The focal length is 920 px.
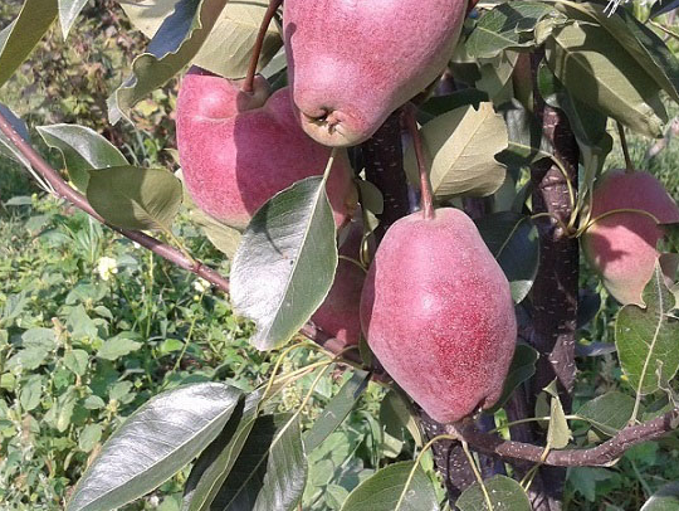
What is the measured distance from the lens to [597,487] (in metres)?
1.77

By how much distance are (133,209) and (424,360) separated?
25 centimetres

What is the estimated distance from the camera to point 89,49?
3469 millimetres

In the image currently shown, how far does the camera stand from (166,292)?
2.27 metres

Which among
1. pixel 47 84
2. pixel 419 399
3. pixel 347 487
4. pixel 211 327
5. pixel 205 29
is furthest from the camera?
pixel 47 84

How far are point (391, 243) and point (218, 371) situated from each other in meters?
1.51

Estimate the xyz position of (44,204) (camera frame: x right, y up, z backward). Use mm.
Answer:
(-850, 148, -2670)

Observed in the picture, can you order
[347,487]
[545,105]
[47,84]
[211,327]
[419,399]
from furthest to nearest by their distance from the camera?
[47,84] → [211,327] → [347,487] → [545,105] → [419,399]

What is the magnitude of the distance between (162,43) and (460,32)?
0.56ft

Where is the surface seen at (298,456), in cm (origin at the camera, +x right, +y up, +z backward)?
(-3, -15, -71)

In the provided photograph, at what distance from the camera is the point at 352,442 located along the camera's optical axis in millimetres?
1711

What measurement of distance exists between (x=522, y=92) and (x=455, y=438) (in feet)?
0.98

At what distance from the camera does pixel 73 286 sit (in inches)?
84.9

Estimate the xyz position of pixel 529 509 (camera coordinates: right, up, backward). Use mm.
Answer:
(136, -180, -673)

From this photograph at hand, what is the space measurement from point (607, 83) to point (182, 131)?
0.95 feet

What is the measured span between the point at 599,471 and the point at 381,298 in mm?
1240

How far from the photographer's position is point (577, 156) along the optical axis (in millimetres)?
795

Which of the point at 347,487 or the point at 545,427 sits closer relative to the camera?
the point at 545,427

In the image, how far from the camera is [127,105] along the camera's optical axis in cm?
55

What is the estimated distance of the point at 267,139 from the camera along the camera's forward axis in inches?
22.9

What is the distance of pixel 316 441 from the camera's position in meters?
0.79

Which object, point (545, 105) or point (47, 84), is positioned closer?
point (545, 105)

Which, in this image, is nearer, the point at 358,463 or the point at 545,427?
the point at 545,427
